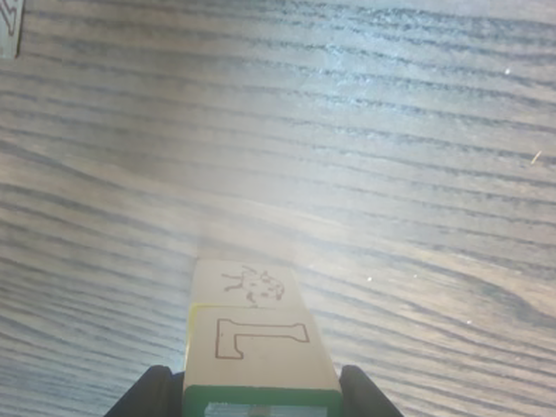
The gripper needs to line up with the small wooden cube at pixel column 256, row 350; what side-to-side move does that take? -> right 0.4 cm
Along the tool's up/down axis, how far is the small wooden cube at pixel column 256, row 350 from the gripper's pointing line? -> up 0.8 cm
